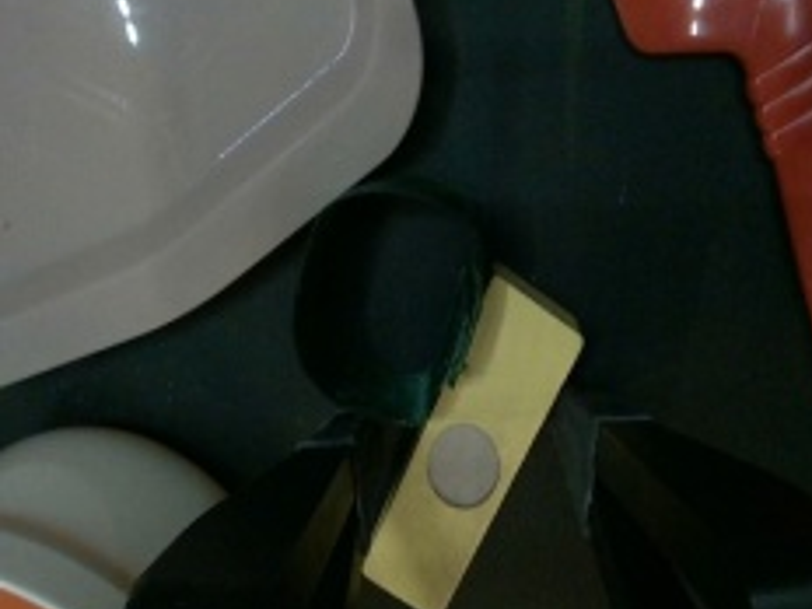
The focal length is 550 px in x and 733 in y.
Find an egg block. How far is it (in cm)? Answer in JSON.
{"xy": [481, 435], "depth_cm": 14.1}
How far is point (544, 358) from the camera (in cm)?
13.5
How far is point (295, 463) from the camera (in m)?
0.104
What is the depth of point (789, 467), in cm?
15.2
